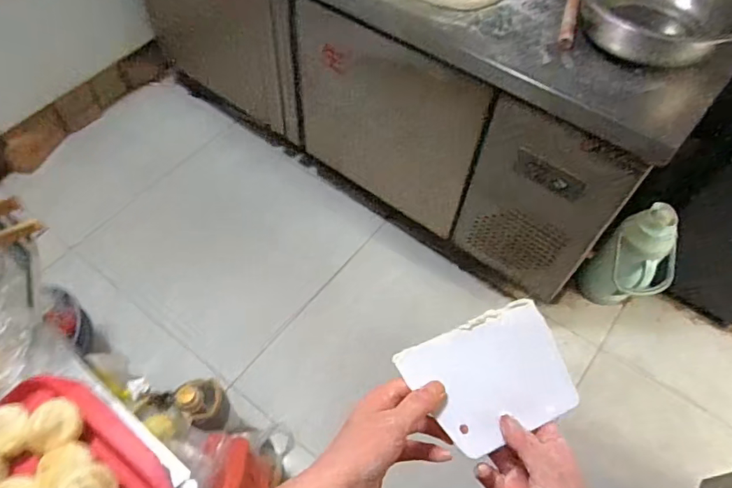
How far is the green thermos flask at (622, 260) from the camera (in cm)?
142.1
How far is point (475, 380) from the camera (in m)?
0.398
